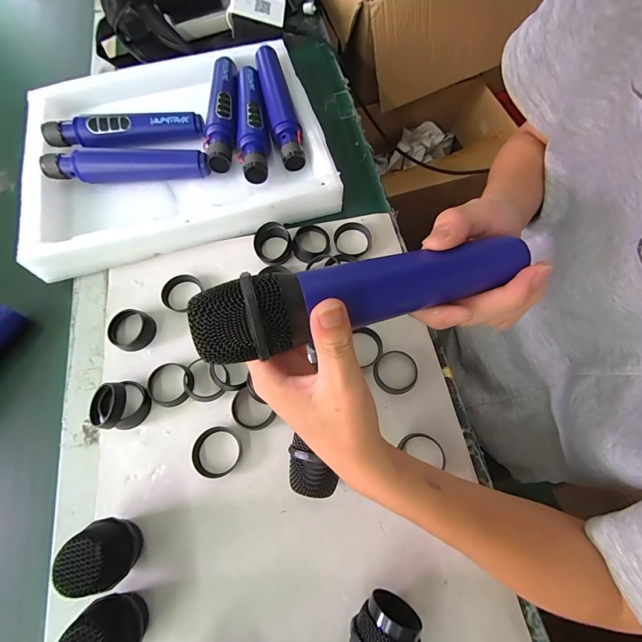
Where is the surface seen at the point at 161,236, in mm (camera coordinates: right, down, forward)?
(-175, -93, 371)

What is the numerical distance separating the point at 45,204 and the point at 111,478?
1.038ft

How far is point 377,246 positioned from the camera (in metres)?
0.404

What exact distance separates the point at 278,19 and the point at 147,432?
609 mm

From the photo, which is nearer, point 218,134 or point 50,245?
point 50,245

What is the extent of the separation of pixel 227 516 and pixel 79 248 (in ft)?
1.018

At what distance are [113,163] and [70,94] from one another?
0.528 ft

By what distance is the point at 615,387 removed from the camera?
293 millimetres

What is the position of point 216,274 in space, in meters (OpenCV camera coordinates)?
(-0.122, -0.054, 0.393)

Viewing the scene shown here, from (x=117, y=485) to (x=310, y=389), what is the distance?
24.0cm

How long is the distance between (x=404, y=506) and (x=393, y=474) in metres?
0.022

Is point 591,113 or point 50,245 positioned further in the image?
point 50,245

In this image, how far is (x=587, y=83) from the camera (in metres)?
0.260

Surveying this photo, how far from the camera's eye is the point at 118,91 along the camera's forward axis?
47.1 centimetres

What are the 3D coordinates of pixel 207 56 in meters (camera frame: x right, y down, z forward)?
(-0.160, -0.372, 0.473)

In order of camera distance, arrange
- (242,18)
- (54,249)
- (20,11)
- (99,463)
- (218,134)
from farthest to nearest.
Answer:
(20,11) → (242,18) → (218,134) → (54,249) → (99,463)

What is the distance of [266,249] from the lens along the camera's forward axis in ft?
1.344

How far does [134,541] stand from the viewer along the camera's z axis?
0.890ft

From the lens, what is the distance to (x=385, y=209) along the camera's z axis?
0.423m

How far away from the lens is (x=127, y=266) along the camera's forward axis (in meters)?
0.397

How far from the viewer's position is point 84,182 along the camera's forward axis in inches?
16.29

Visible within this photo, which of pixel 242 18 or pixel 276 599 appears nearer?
pixel 276 599

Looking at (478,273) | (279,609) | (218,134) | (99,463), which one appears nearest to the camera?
(478,273)
